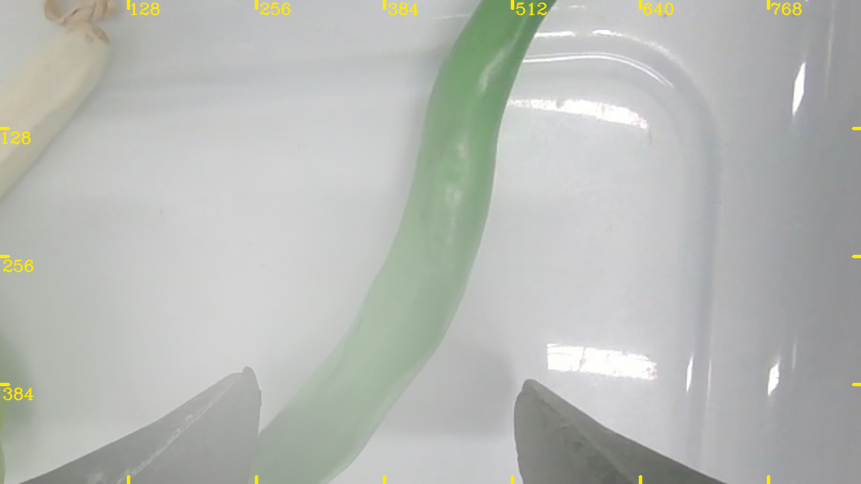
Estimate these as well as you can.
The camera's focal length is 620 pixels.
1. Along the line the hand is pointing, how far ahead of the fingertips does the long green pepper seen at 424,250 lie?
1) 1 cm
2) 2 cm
1
